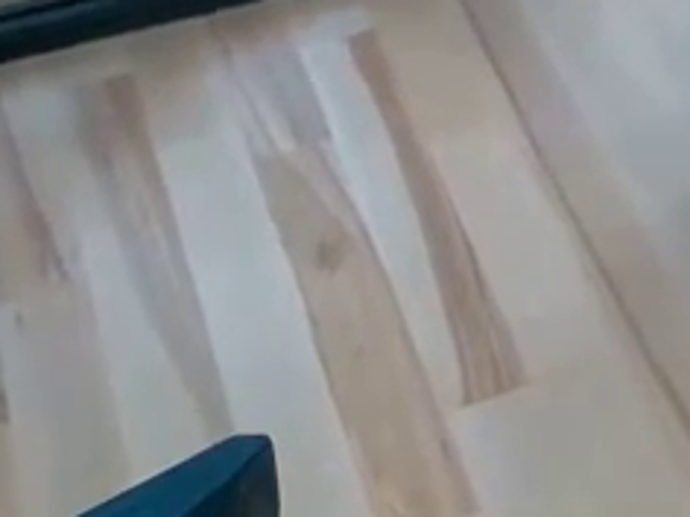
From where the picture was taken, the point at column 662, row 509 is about 39 centimetres away.
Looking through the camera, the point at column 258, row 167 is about 51 centimetres away.
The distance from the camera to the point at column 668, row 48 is 53 centimetres.
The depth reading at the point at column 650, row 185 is 48 centimetres.
